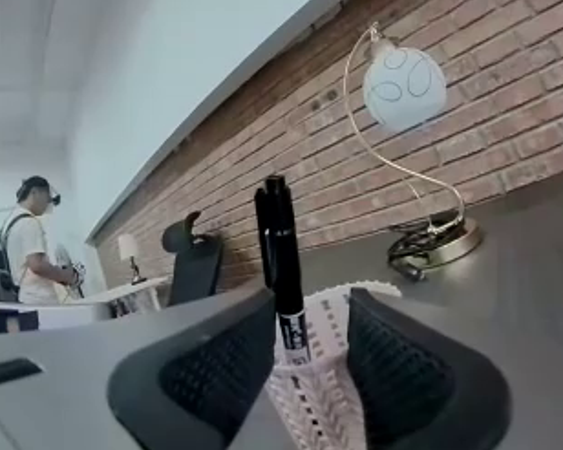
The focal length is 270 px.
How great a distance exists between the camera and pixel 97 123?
2.220 metres

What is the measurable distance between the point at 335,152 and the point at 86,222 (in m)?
3.842

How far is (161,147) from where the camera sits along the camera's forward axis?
53.86 inches

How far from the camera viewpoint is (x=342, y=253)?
0.744m

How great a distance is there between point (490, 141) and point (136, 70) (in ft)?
6.037

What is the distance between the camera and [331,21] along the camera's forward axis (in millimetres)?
694

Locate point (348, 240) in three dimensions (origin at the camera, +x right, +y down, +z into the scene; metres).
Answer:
(0.209, 0.053, 0.868)

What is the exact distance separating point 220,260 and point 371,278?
0.777 meters

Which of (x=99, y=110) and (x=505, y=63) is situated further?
(x=99, y=110)

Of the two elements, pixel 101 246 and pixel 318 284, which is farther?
pixel 101 246

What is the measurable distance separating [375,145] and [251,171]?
55.5 centimetres

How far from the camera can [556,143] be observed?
425 millimetres

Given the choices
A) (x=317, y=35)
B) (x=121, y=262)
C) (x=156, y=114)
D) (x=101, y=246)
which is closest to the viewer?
(x=317, y=35)

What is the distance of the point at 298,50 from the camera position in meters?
0.807

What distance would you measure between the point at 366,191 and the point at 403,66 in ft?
1.611

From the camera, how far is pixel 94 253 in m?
4.115

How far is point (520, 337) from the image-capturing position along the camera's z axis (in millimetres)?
185

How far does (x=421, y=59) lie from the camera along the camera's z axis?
0.318 m

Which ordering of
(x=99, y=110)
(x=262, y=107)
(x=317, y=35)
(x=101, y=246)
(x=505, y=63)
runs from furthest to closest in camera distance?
(x=101, y=246)
(x=99, y=110)
(x=262, y=107)
(x=317, y=35)
(x=505, y=63)

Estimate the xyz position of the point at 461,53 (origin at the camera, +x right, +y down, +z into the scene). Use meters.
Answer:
(0.442, -0.400, 0.499)

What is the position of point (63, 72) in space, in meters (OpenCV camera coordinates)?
(-2.696, -1.642, 2.541)

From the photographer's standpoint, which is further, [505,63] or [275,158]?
[275,158]

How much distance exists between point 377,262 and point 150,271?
2.208 meters
